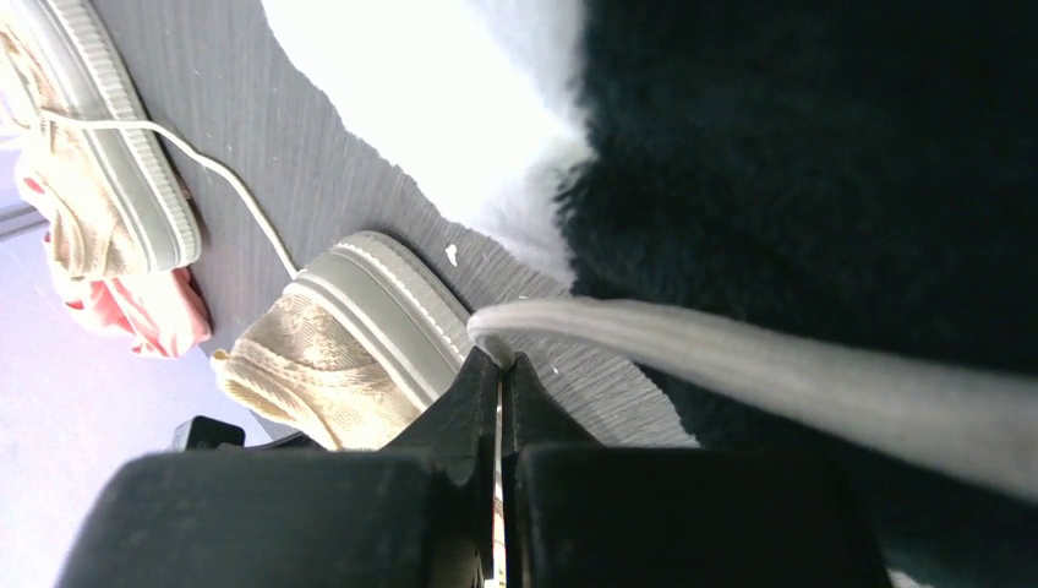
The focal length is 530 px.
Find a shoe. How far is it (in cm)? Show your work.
Location: (344, 361)
Endpoints: (278, 421), (431, 275)
Span in the image = sqrt((431 - 278)^2 + (421 - 275)^2) = 211 px
Physical span ≈ 8.5 cm
Distance from the camera = focal length * physical span / span in the image = 530 * 8.5 / 211 = 21.4 cm
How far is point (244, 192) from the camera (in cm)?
32.2
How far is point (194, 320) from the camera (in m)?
0.54
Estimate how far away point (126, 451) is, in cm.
67.1
